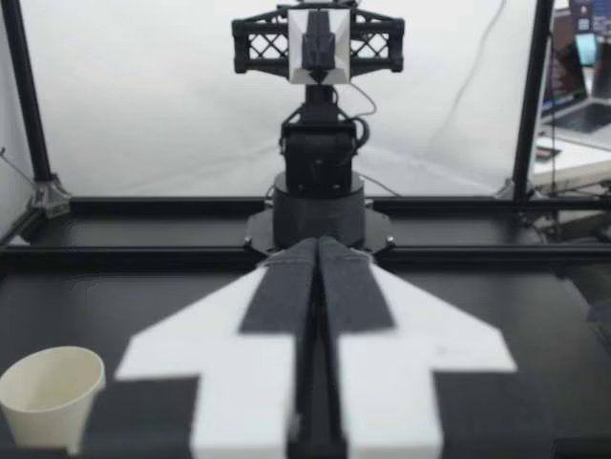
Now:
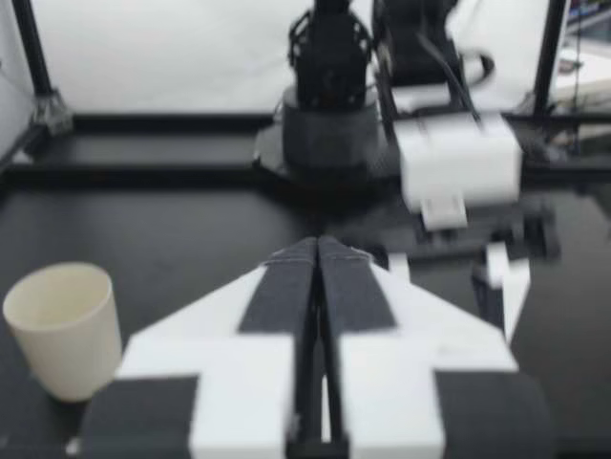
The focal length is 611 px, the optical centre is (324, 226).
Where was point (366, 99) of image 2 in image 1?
[351, 186]
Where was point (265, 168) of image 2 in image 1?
[256, 251]
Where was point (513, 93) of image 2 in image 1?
[493, 180]
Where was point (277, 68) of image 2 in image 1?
[269, 156]
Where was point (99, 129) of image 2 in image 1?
[95, 213]
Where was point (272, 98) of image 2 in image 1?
[264, 183]
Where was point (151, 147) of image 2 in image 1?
[145, 231]
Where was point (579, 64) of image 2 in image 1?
[555, 152]
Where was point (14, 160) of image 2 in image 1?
[11, 243]
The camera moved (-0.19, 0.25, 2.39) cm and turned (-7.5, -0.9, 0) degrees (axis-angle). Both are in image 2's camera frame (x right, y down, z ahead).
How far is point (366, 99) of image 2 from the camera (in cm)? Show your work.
Match in image 1: (351, 186)
Lens distortion: small
Corrected for the turn = (351, 186) rotated by (7.5, 0.9, 0) degrees = (361, 104)
Parallax in x = 361 - 366 = -5 px, too small to triangulate
Depth by eye: about 69.6 cm
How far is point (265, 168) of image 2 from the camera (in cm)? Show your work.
Match in image 1: (256, 251)
Lens distortion: small
Corrected for the turn = (256, 251) rotated by (7.5, 0.9, 0) degrees = (266, 171)
Parallax in y = 171 - 168 = 3 px, too small to triangulate
Depth by eye: about 75.2 cm
